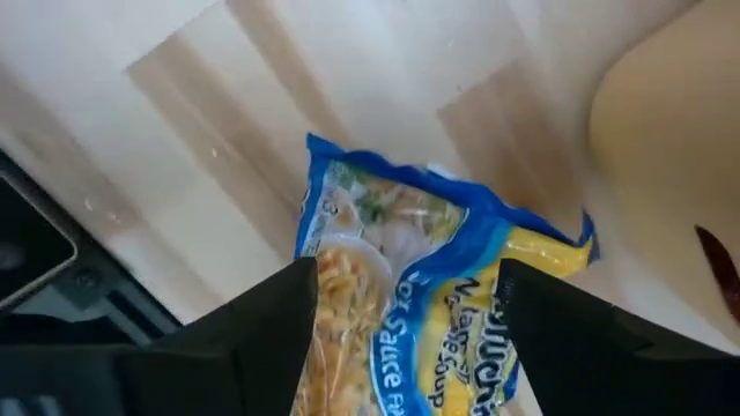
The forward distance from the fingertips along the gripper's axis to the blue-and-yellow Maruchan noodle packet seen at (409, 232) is 0.8cm.
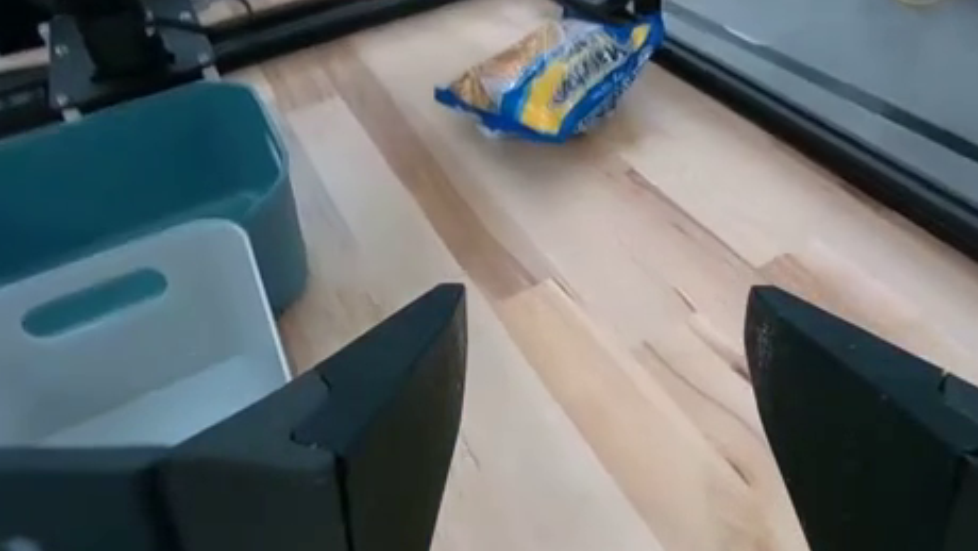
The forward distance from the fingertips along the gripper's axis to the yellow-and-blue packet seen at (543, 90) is 35.1cm.
